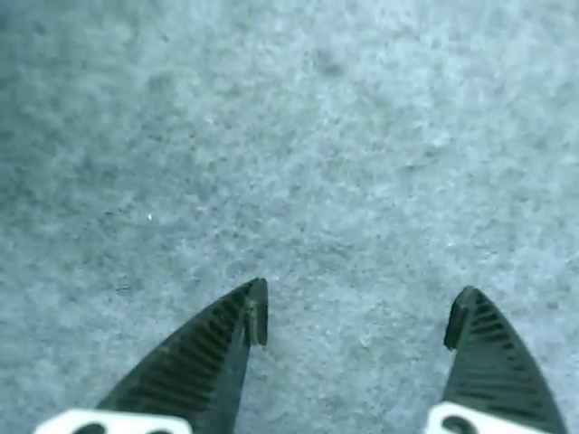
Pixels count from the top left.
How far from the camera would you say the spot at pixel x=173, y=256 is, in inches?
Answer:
5.1 inches.
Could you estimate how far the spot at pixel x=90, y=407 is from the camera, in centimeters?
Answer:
13.5 centimeters.
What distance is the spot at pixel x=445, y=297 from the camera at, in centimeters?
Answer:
13.4 centimeters.
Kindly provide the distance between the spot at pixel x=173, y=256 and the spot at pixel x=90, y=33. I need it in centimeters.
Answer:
7.0 centimeters.
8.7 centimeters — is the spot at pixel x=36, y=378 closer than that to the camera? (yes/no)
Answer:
No.
